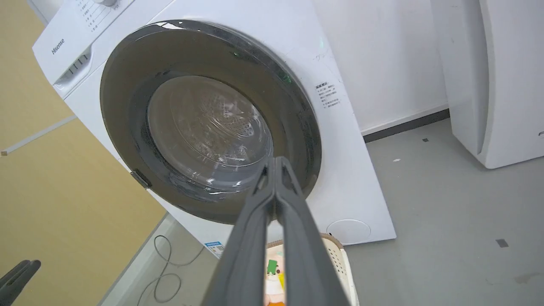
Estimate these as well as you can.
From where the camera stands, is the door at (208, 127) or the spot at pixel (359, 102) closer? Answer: That's the door at (208, 127).
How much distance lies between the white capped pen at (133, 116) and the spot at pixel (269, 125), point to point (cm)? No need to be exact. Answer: I can't answer that: there isn't a white capped pen in the photo.
